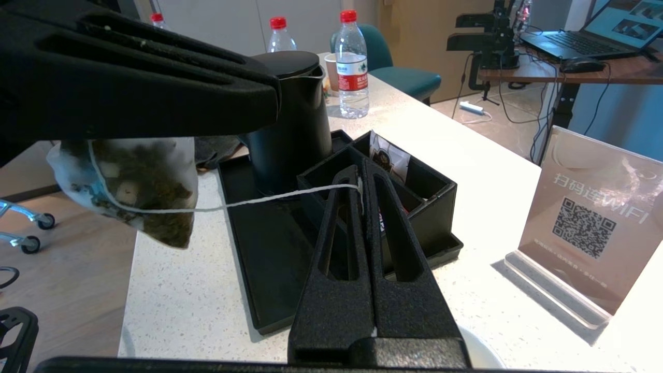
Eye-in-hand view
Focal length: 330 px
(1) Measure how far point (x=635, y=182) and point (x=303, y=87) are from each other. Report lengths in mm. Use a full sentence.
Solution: Going straight from point (x=635, y=182) to point (x=303, y=87) covers 346 mm.
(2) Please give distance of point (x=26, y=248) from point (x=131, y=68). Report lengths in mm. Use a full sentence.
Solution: The Euclidean distance from point (x=26, y=248) to point (x=131, y=68) measures 2454 mm.
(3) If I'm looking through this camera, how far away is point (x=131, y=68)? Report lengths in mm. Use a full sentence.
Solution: Measured from the camera, point (x=131, y=68) is 86 mm away.
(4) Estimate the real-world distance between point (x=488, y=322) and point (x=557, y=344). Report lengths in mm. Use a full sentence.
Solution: As the crow flies, point (x=488, y=322) to point (x=557, y=344) is 57 mm.
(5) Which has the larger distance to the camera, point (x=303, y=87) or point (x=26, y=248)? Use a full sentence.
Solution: From the camera's viewpoint, the farther of point (x=303, y=87) and point (x=26, y=248) is point (x=26, y=248).
